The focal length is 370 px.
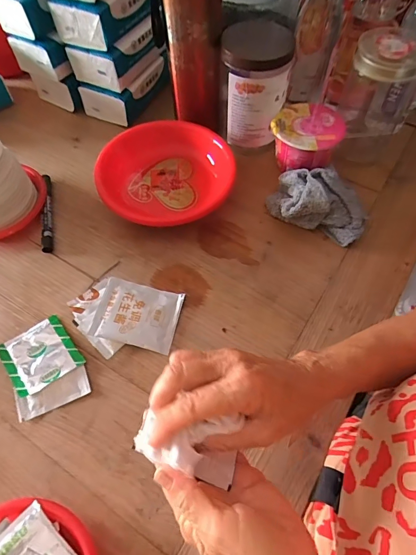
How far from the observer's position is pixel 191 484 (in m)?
0.242

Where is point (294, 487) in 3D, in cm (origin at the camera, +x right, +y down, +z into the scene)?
(8.5, 20.7, 36.4)

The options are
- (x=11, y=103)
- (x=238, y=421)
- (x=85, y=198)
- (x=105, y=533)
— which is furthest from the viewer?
(x=11, y=103)

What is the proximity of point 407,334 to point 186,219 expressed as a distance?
28.1 centimetres

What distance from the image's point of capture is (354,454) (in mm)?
307

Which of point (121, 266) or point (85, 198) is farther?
point (85, 198)

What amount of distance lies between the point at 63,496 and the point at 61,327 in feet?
0.584

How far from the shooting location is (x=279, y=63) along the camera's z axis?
466mm

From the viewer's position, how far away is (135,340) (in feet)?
1.388

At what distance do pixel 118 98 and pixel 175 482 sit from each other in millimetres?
545

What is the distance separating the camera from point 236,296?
0.462m

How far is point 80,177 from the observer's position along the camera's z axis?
0.570 meters

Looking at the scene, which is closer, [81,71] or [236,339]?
[236,339]

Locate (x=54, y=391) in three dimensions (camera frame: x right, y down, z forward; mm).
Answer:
(-167, 124, 403)

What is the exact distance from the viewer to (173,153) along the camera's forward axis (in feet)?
1.816

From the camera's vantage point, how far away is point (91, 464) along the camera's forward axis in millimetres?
373

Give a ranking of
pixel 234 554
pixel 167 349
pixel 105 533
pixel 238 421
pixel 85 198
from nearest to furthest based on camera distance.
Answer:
pixel 234 554 < pixel 238 421 < pixel 105 533 < pixel 167 349 < pixel 85 198

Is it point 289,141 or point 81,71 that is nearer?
point 289,141

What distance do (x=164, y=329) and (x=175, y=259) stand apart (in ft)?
0.331

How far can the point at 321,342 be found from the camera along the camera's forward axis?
1.420ft

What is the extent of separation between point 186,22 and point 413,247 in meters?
0.412

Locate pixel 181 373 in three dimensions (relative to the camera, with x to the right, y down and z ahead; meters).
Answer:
(-0.018, 0.067, 0.258)

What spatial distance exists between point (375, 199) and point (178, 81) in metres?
0.328
